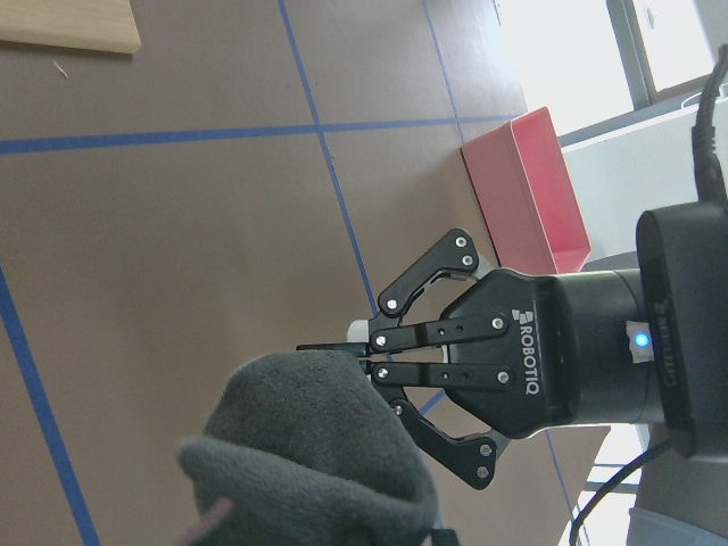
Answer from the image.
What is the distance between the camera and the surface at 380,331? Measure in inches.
9.6in

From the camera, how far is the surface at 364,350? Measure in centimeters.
24.9cm

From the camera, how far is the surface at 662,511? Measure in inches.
11.9in

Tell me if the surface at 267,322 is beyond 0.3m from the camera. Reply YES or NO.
YES

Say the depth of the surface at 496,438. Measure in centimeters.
23.7cm

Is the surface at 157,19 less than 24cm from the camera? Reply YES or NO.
NO

